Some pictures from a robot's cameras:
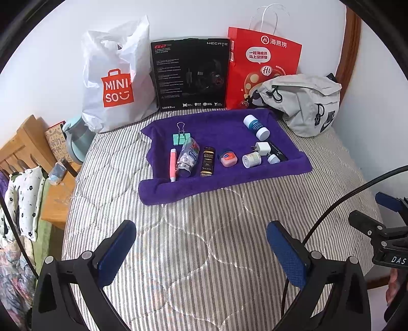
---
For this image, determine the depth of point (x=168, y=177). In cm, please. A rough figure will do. Depth: 31 cm.
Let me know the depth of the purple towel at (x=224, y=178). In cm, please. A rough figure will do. Roughly 28 cm from the viewpoint.
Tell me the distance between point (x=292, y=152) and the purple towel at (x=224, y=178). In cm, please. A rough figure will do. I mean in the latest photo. 20 cm
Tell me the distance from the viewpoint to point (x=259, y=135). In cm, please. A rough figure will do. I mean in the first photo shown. Its depth is about 36 cm.
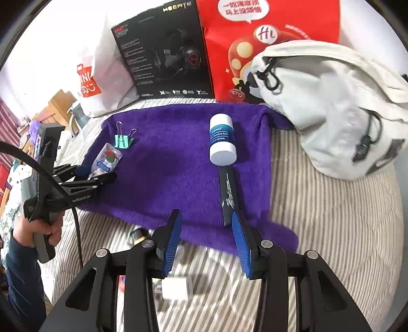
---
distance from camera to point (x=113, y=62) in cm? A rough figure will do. 25 cm from the camera.
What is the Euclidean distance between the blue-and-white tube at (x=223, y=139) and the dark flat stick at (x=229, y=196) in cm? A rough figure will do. 7 cm or so.
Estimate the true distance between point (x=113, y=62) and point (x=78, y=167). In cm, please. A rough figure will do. Estimated: 26 cm.
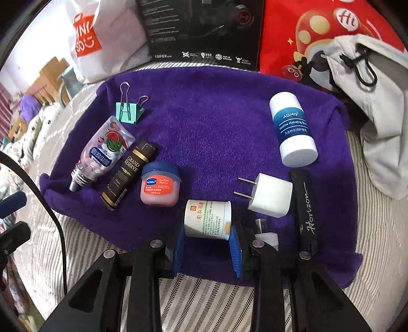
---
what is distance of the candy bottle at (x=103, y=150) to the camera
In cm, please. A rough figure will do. 13 cm or so.
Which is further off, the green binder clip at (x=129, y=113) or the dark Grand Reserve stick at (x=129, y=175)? My answer is the green binder clip.
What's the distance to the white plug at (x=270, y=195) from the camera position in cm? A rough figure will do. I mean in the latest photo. I'd say 11 cm.
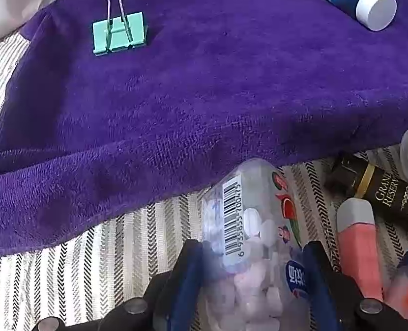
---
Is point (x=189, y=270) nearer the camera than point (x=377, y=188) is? yes
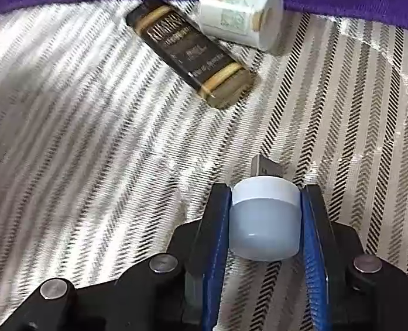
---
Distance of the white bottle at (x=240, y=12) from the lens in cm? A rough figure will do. 14 cm from the camera.
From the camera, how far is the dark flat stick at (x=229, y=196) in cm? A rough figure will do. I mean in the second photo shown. Roughly 19 cm.
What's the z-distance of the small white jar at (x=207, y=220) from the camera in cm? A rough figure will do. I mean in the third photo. Close to 10 cm.
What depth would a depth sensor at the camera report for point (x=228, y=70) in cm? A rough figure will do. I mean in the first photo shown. Looks like 37 cm.
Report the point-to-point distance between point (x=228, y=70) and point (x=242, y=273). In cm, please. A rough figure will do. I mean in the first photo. They're about 49 cm apart.
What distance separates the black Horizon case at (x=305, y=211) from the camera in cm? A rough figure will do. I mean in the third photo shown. The depth is 11 cm.
